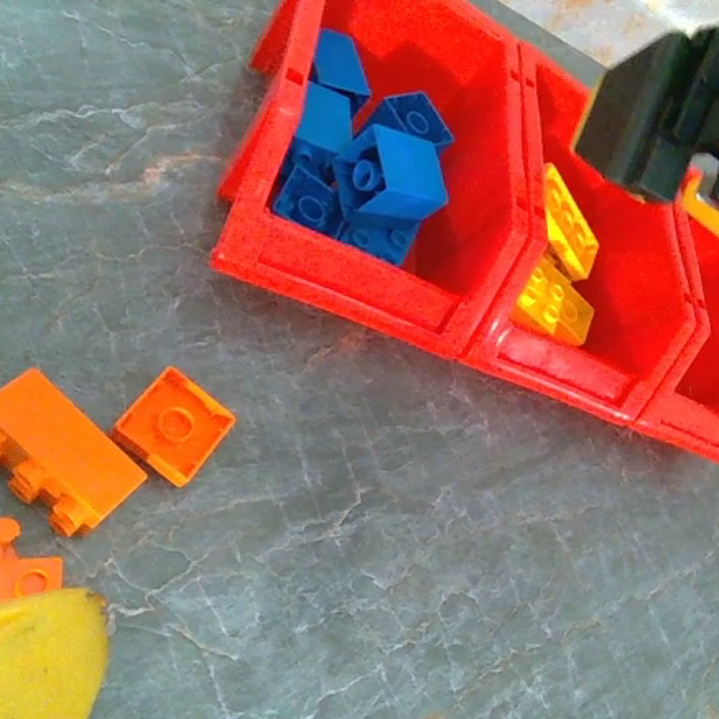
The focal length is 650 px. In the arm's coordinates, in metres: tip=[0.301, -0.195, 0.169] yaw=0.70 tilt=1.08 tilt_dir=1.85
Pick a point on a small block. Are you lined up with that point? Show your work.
Small block: pixel (571, 239)
Going straight down, the gripper lands at: (129, 674)
Error right in the picture: about 0.195 m
Error up in the picture: about 0.238 m
Picture right, in the arm's axes = (cos(yaw), sin(yaw)) = (cos(0.70), sin(0.70)) = (0.765, 0.644)
Picture up, in the arm's axes = (-sin(yaw), cos(yaw)) = (-0.644, 0.765)
Move = error right * picture right + error up * picture up = 0.195 * (0.765, 0.644) + 0.238 * (-0.644, 0.765) = (-0.004, 0.308) m
Target = tip + move = (0.301, -0.195) + (-0.004, 0.308) = (0.297, 0.113) m
Length of the move = sqrt((-0.004)^2 + 0.308^2) = 0.308 m
Lined up (within 0.02 m)? 0.308 >= 0.02, so no
